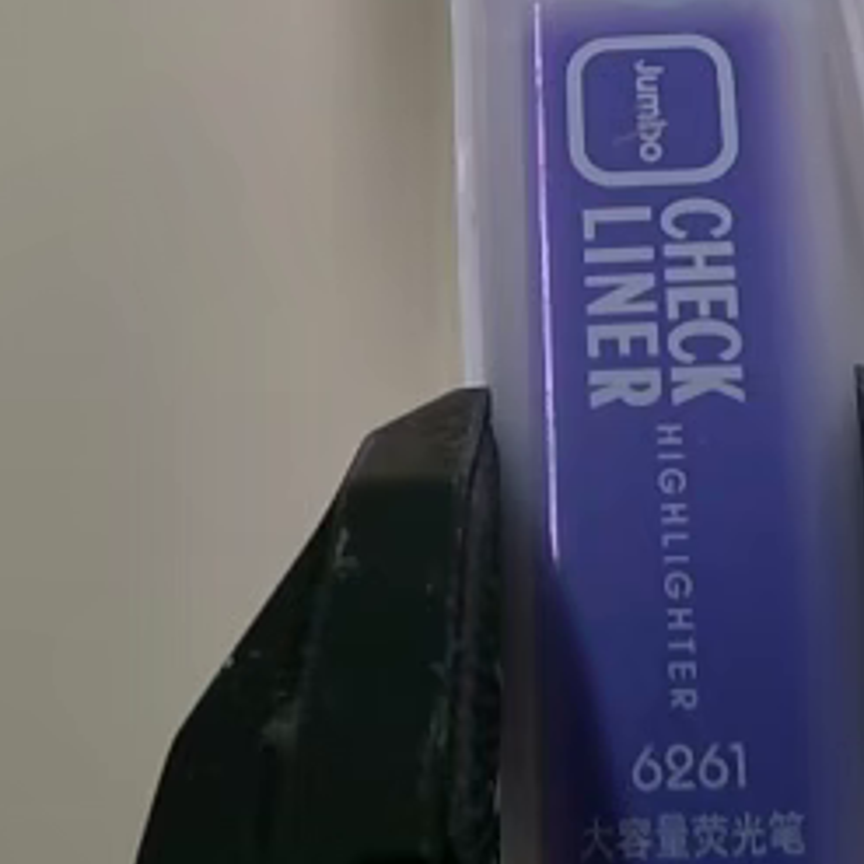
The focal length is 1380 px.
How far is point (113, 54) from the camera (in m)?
0.165
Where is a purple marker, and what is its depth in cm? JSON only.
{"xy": [676, 425], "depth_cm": 8.8}
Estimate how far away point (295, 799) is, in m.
0.062
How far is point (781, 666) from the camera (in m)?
0.083
